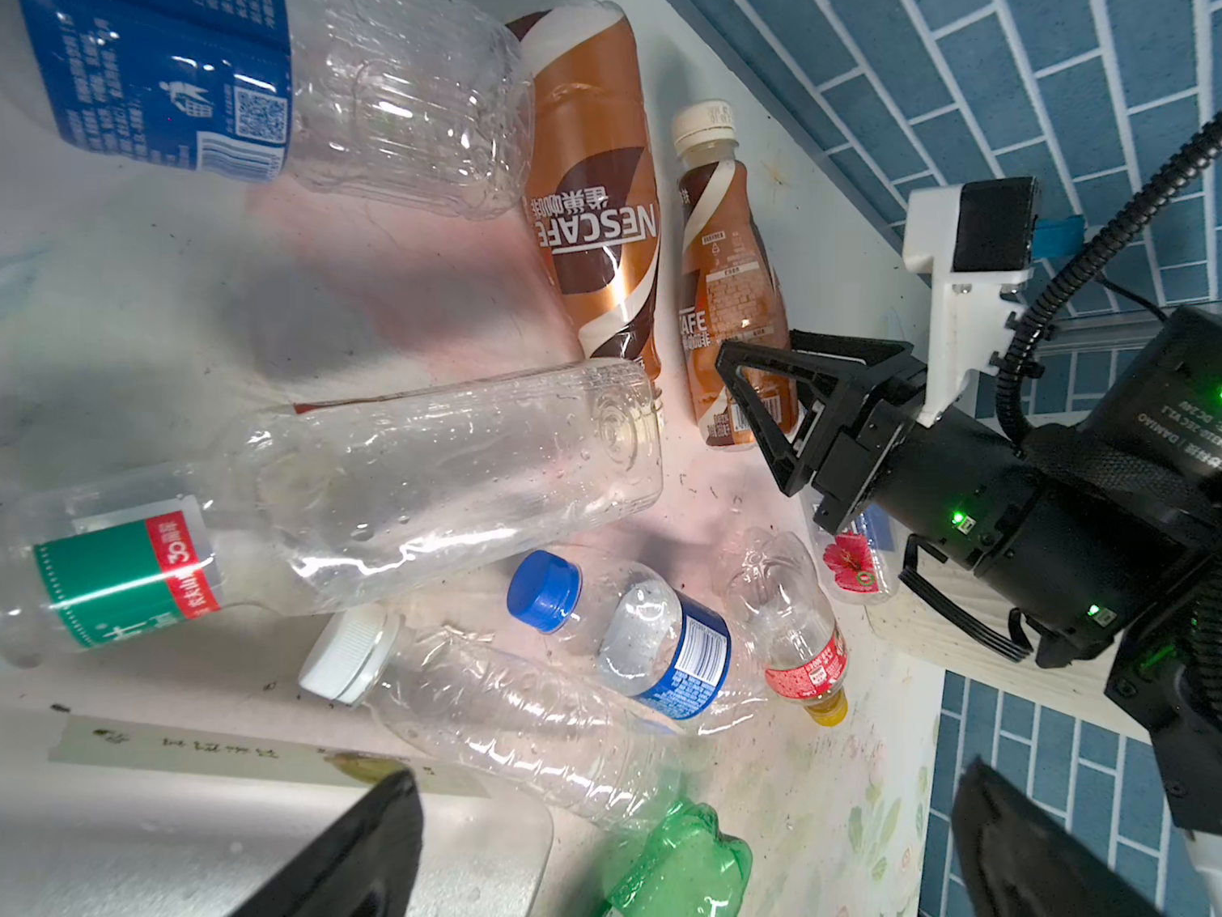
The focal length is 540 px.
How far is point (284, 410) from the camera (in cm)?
19.4
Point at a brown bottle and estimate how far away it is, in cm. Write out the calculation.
Position in the image: (730, 291)
Opposite edges: (681, 280), (769, 265)
Span in pixels = √((769 − 681)² + (280 − 265)²) = 89 px
True span ≈ 4.4 cm
Depth = focal length × true span ÷ span in pixels = 540 × 4.4 ÷ 89 = 26.7 cm
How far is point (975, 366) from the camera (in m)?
0.206
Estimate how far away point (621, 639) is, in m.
0.252
